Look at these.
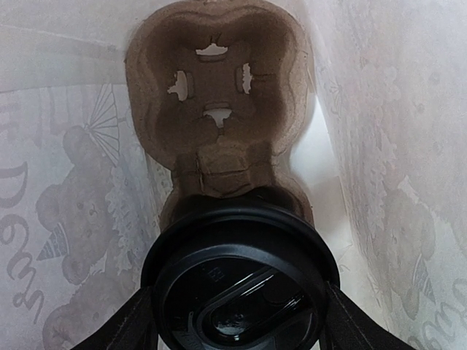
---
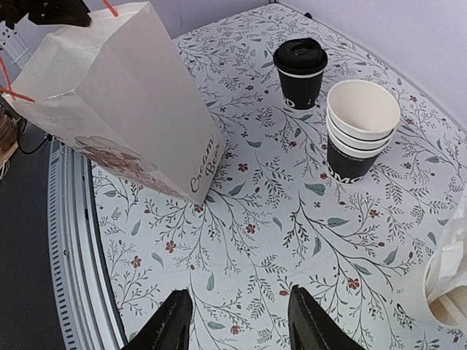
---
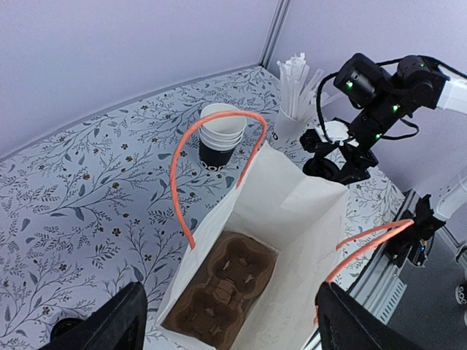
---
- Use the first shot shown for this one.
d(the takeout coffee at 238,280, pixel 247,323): 2.1 cm.
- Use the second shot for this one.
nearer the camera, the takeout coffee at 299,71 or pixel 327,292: Pixel 327,292.
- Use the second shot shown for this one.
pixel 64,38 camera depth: 24.6 cm.
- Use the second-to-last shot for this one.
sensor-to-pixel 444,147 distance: 34.4 cm.
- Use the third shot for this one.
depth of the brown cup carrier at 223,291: 36.6 cm.
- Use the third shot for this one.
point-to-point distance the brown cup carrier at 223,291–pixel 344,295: 33.0 cm.
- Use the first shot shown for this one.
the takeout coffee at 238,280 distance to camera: 8.1 cm.
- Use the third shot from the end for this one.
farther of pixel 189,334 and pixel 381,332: Pixel 189,334.
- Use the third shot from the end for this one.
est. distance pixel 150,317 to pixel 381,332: 8.5 cm.
